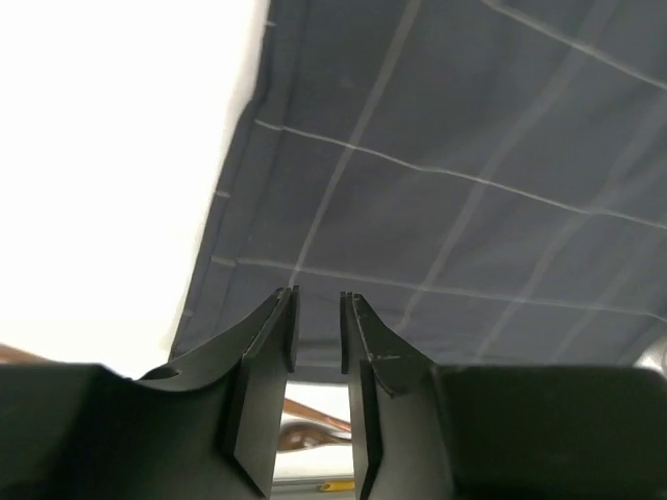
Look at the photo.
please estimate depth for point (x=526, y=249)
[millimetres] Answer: roughly 310mm
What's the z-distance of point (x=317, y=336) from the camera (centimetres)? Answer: roughly 31.1cm
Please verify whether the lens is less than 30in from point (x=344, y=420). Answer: yes
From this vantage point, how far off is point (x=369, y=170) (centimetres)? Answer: roughly 24.0cm
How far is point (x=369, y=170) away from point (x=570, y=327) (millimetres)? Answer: roughly 279mm
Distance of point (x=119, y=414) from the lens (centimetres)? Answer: roughly 4.2cm
